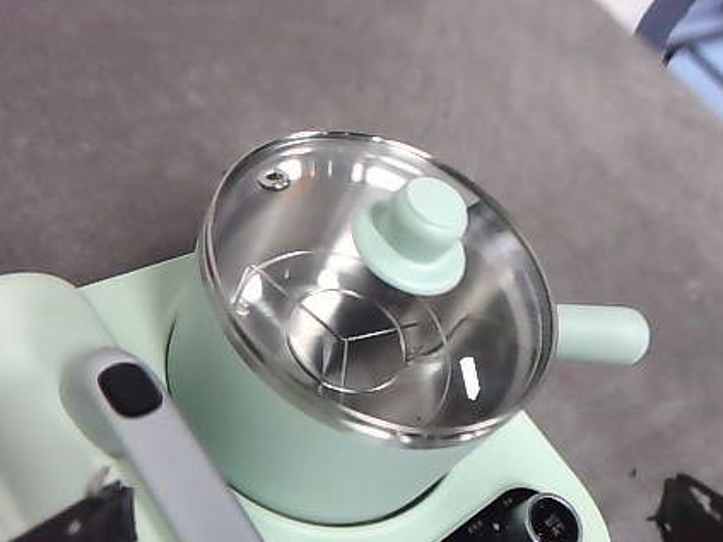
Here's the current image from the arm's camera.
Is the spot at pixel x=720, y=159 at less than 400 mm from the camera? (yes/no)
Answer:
no
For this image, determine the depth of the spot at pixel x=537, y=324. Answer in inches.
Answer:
roughly 13.6 in
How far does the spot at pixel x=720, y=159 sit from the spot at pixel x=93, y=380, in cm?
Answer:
roughly 72.3 cm
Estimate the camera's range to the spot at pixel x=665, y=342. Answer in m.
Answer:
roughly 0.593 m
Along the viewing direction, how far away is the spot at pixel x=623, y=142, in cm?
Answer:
roughly 75.2 cm
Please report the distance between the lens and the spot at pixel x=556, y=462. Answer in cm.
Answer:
roughly 40.9 cm
